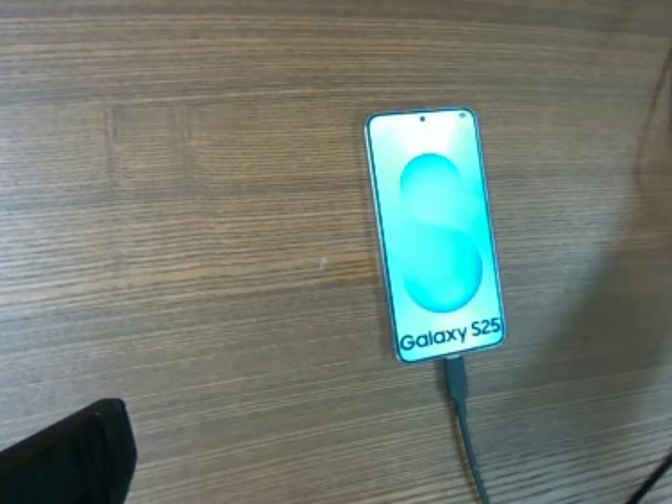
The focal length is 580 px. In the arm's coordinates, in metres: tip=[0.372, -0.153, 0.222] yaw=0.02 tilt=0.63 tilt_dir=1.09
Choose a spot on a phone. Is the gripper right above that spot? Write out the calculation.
Phone: pixel (424, 143)
Going straight down, the gripper lands at: (273, 318)
Offset right in the picture ≈ 0.083 m
Offset up in the picture ≈ 0.103 m
Picture right, in the arm's axes = (cos(yaw), sin(yaw)) = (cos(0.02), sin(0.02)) = (1.000, 0.020)
Picture up, in the arm's axes = (-sin(yaw), cos(yaw)) = (-0.020, 1.000)
Move = offset right × picture right + offset up × picture up = 0.083 × (1.000, 0.020) + 0.103 × (-0.020, 1.000) = (0.081, 0.105) m
Goal = tip + move = (0.372, -0.153) + (0.081, 0.105) = (0.453, -0.048) m
Length of the move = √(0.081² + 0.105²) = 0.133 m
Lined up (within 0.02 m)? 0.133 ≥ 0.02, so no
